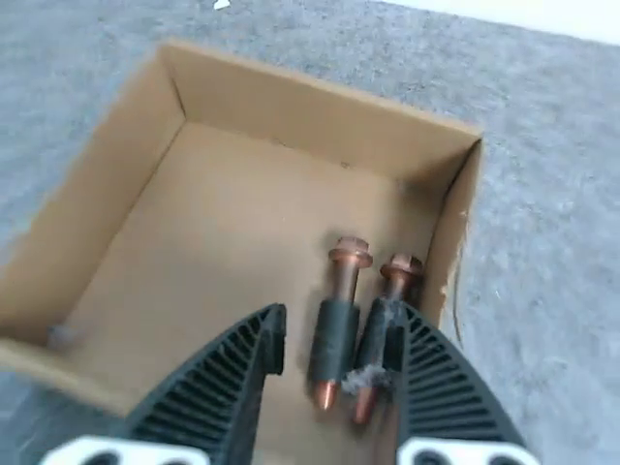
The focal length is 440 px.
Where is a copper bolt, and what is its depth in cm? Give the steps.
Pixel: (350, 256)
Endpoints: (332, 294), (360, 239)
Size in pixels = sqrt((360 - 332)**2 + (294 - 239)**2) = 62 px
Physical size ~ 2.8 cm
Distance = focal length * physical size / size in pixels = 440 * 2.8 / 62 = 19.9 cm
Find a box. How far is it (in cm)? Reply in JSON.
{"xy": [203, 205], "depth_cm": 22.2}
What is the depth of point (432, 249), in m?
0.205
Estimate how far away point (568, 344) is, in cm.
19.9
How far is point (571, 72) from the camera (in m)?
0.268
